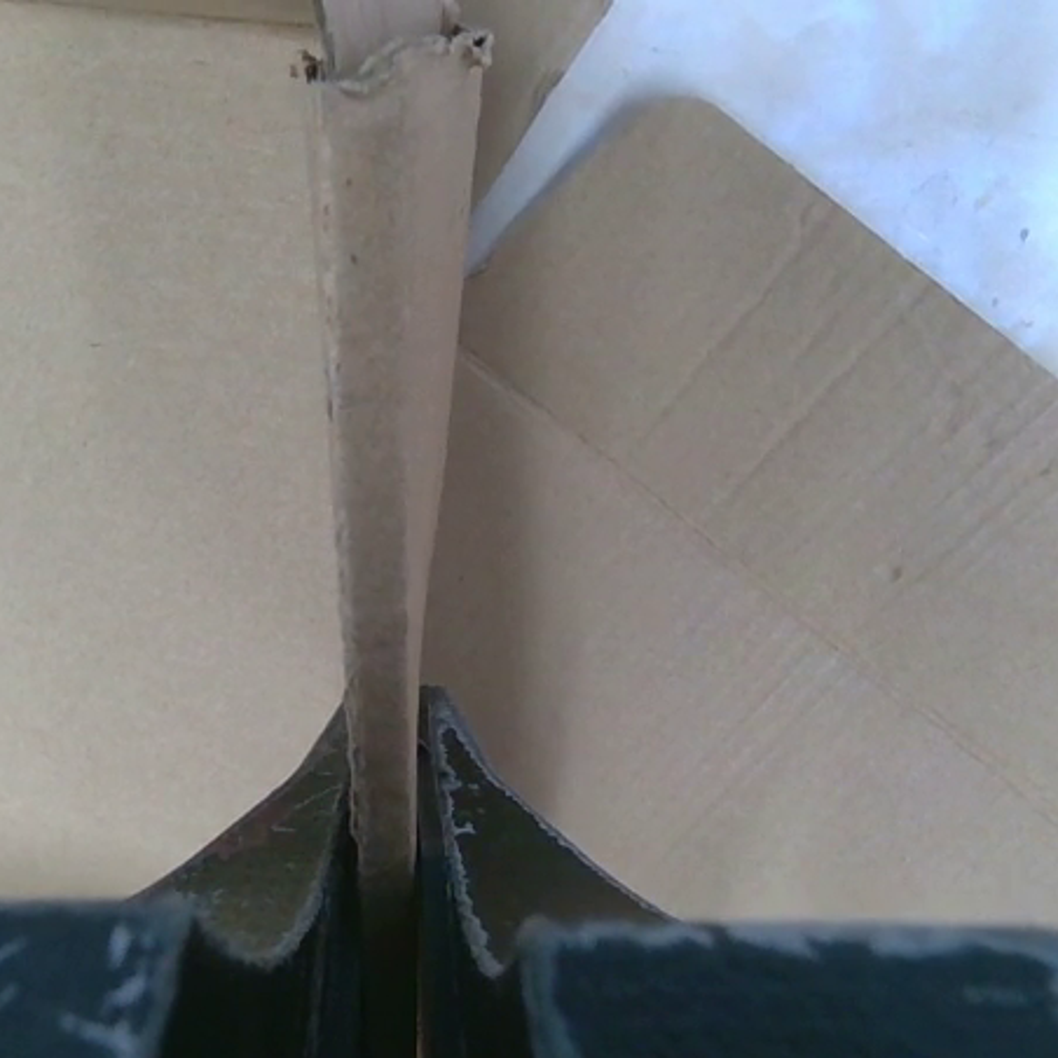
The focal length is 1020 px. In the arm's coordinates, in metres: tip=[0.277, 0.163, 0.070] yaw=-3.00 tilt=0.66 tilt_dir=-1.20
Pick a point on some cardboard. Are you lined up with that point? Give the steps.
Cardboard: pixel (911, 490)
Where the gripper would land, going straight down: (450, 614)
Error right in the picture ≈ 0.082 m
Error up in the picture ≈ 0.028 m
Picture right, in the arm's axes = (cos(yaw), sin(yaw)) = (cos(-3.00), sin(-3.00)) = (-0.990, -0.141)
Picture up, in the arm's axes = (-sin(yaw), cos(yaw)) = (0.141, -0.990)
Move = error right × picture right + error up × picture up = 0.082 × (-0.990, -0.141) + 0.028 × (0.141, -0.990) = (-0.077, -0.039) m
Target = tip + move = (0.277, 0.163) + (-0.077, -0.039) = (0.200, 0.124) m
Length of the move = √((-0.077)² + (-0.039)²) = 0.086 m
Lined up (within 0.02 m)? 0.086 ≥ 0.02, so no
